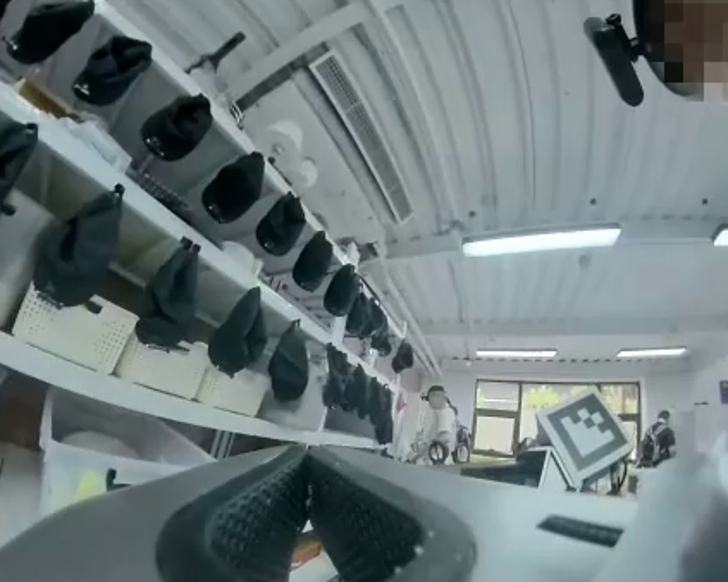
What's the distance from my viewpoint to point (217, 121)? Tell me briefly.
The camera is separated from point (217, 121) by 67.0 cm.

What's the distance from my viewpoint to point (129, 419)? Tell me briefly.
The camera is separated from point (129, 419) by 66.0 cm.

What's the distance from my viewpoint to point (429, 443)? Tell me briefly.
The camera is separated from point (429, 443) by 173.4 cm.

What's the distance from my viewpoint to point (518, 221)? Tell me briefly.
The camera is separated from point (518, 221) by 220.1 cm.

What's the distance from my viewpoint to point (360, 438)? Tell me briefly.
The camera is separated from point (360, 438) by 140.2 cm.

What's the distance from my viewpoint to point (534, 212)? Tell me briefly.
The camera is separated from point (534, 212) by 208.6 cm.

